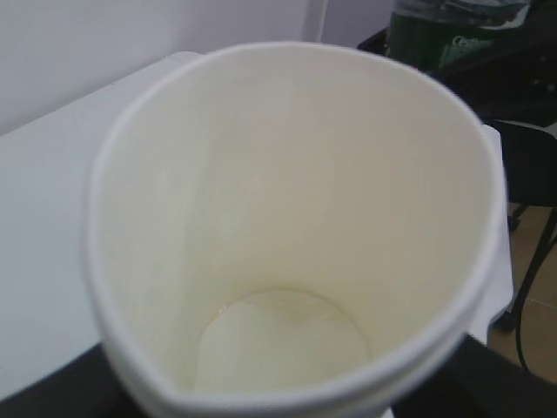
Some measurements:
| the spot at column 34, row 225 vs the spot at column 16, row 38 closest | the spot at column 34, row 225 |
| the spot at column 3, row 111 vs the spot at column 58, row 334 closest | the spot at column 58, row 334 |
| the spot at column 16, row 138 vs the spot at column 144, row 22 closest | the spot at column 16, row 138 |
